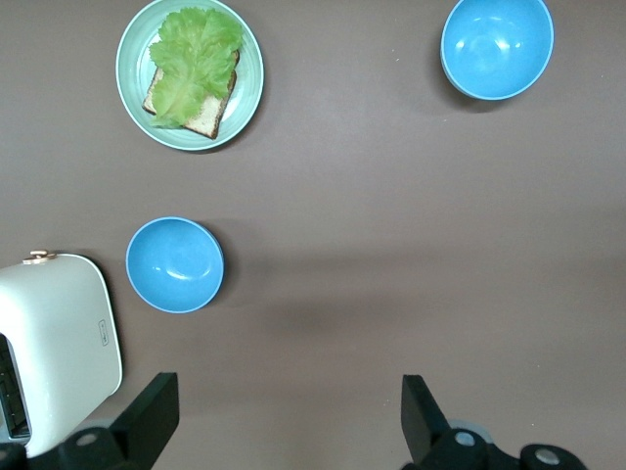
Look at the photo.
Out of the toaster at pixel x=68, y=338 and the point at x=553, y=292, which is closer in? the toaster at pixel x=68, y=338
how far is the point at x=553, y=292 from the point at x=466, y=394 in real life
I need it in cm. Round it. 20 centimeters
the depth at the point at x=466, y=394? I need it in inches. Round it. 23 inches
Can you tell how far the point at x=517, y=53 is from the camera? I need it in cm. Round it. 49 centimeters
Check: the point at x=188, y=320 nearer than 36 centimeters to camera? no
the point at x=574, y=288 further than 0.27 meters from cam yes
